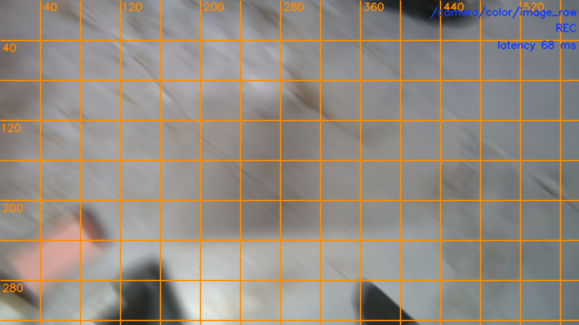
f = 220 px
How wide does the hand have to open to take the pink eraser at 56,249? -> The pink eraser at 56,249 measures 2.5 centimeters across.
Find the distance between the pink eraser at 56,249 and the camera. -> From the viewpoint of this photo, the pink eraser at 56,249 is 13.7 centimeters away.
